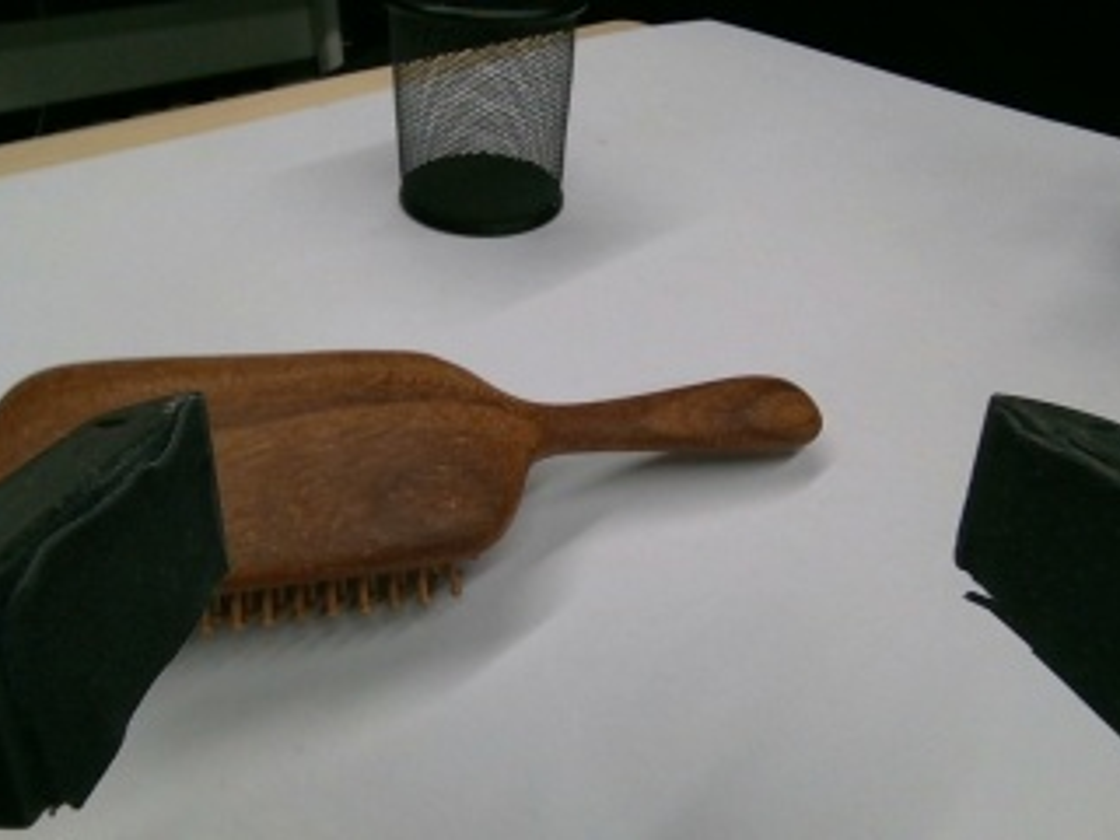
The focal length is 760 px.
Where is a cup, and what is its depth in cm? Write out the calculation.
Pixel: (481, 110)
Opposite edges: (397, 119), (565, 119)
Apparent size = 565 − 397 = 168 px
Real size ≈ 7.6 cm
Distance = focal length × real size / apparent size = 760 × 7.6 / 168 = 34.4 cm
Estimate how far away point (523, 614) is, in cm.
20.2
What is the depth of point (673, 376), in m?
0.285
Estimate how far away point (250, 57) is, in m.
1.448
